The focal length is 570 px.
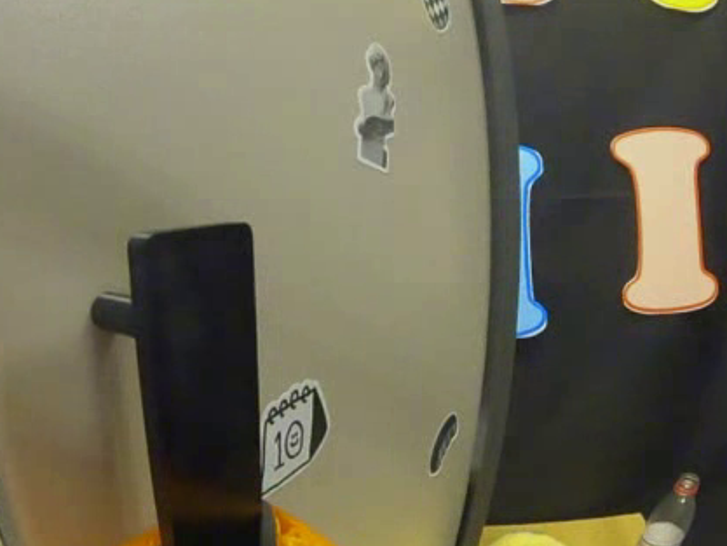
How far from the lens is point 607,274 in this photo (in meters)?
0.751

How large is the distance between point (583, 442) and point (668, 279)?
294mm

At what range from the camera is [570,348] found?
768mm

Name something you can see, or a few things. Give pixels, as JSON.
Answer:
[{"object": "grey sticker-dotted shoe cabinet door", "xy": [192, 112]}]

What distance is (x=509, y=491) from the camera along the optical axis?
80.1 centimetres

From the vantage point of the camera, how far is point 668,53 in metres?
0.697

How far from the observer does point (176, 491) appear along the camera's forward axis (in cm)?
10.2

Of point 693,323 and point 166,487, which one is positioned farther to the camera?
point 693,323

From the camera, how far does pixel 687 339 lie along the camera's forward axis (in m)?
0.742

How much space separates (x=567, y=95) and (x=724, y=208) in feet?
0.972

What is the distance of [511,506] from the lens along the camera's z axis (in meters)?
0.804

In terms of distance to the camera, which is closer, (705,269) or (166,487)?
(166,487)

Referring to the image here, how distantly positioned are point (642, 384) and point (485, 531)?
0.342 metres

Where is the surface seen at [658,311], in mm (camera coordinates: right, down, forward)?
(429, 57, 746)

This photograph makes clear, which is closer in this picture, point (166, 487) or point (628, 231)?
point (166, 487)

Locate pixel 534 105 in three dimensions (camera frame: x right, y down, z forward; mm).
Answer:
(244, -260, 736)

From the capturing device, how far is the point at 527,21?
0.721 m

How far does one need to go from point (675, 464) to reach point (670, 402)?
0.416 ft
